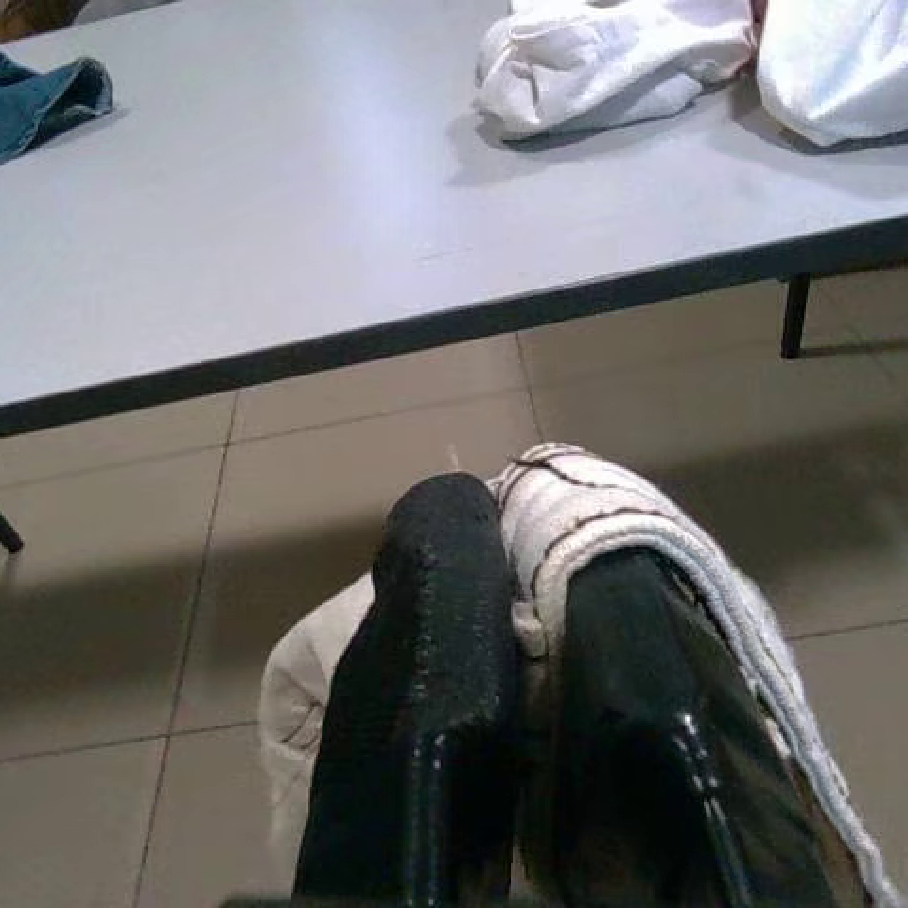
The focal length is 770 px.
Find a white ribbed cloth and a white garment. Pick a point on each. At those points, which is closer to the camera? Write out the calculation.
White ribbed cloth: pixel (570, 506), depth ~ 7.6 cm
White garment: pixel (566, 65), depth ~ 34.7 cm
Depths: 7.6 < 34.7
Closer: white ribbed cloth
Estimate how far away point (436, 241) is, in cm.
32.9
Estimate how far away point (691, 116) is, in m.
0.362
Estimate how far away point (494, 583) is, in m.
0.070
